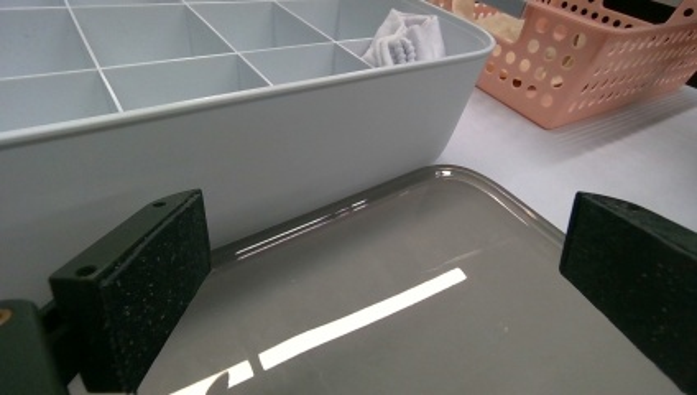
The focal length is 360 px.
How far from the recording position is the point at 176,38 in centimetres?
23.2

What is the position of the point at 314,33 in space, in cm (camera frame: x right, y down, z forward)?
(-2.2, -10.5, 22.8)

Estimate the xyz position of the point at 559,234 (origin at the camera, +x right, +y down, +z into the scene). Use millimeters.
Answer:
(115, 20, 194)

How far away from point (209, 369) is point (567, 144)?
0.962 feet

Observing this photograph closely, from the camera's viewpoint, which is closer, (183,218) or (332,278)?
(183,218)

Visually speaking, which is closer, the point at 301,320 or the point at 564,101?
the point at 301,320

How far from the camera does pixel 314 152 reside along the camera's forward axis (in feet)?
0.491

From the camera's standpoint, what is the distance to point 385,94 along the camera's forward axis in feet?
0.496

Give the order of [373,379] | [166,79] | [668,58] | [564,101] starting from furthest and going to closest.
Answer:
[668,58], [564,101], [166,79], [373,379]

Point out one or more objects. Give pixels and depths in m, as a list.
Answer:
- white sock [406, 41]: 0.191 m
- basket [576, 74]: 0.260 m
- tray [459, 239]: 0.184 m

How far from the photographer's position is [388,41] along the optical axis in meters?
0.194

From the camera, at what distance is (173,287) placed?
0.073 meters

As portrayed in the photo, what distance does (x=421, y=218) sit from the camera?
0.191 metres

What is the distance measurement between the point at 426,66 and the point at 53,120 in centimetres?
16.0

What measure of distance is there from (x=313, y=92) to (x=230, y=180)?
0.145 feet

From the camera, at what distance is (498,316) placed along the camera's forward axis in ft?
0.506

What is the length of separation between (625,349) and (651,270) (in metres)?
0.115

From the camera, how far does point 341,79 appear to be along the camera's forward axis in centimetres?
13.1
